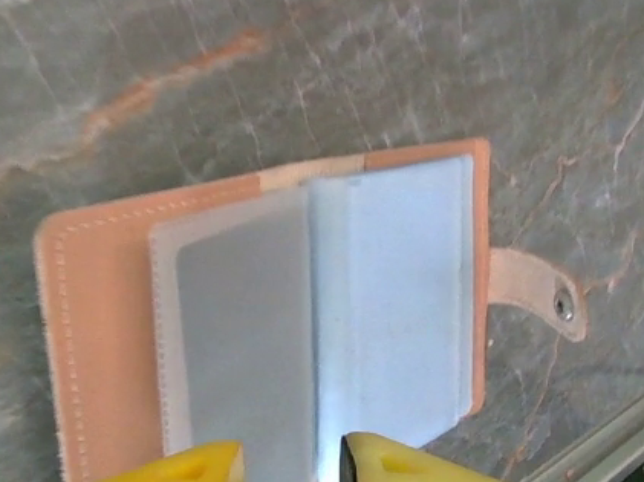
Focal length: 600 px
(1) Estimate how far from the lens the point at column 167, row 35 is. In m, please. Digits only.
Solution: 0.139
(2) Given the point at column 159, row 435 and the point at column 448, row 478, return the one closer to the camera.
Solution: point at column 448, row 478
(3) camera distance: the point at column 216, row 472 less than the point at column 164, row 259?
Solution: Yes.
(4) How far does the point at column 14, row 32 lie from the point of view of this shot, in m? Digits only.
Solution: 0.118
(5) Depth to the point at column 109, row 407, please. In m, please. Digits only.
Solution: 0.134
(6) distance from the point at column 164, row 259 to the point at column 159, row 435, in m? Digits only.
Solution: 0.047
